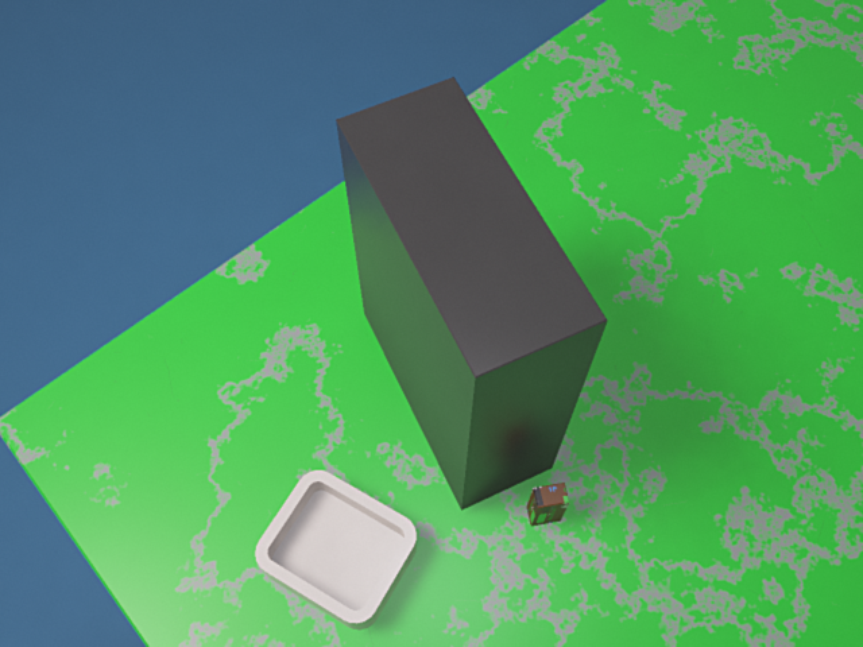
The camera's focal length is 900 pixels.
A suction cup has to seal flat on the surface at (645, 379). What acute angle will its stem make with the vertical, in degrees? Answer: ~0 deg
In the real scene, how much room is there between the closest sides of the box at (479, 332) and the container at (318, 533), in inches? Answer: ~1.6 inches
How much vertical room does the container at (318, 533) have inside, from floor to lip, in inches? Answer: ~0.9 inches
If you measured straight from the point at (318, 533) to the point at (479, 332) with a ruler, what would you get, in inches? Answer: ~10.7 inches
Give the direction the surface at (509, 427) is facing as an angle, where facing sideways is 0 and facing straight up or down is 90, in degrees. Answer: ~0 deg
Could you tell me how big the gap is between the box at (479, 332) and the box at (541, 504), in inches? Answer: ~0.7 inches
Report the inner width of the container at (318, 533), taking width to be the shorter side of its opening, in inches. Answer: ~2.6 inches
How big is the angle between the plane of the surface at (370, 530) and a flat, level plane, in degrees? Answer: ~0 deg
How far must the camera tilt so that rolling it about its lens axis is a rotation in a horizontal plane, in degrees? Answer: ~27 deg
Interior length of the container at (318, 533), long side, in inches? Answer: ~3.2 inches
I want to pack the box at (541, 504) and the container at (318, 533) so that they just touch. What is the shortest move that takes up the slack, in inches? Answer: ~3.4 inches
